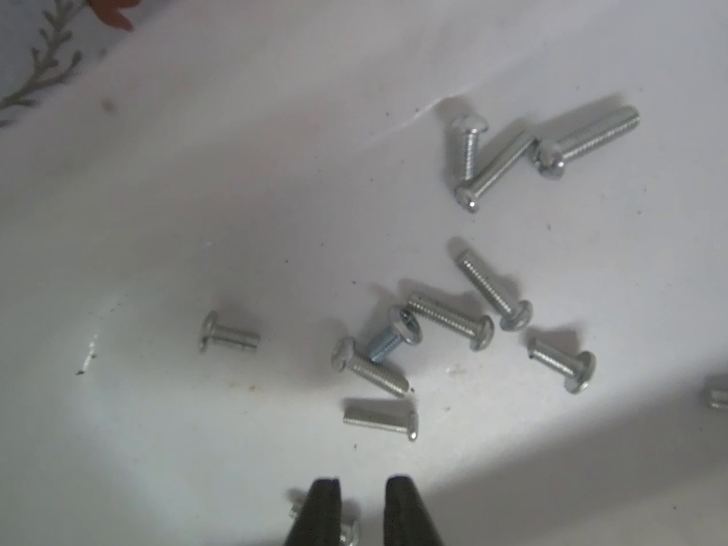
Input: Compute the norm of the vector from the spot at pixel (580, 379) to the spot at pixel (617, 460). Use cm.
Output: 3.0 cm
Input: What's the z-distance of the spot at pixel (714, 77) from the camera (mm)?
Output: 86 mm
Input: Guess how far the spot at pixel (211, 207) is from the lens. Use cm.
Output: 10.1 cm
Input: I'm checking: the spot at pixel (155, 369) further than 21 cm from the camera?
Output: no
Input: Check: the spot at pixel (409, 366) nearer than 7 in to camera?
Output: yes
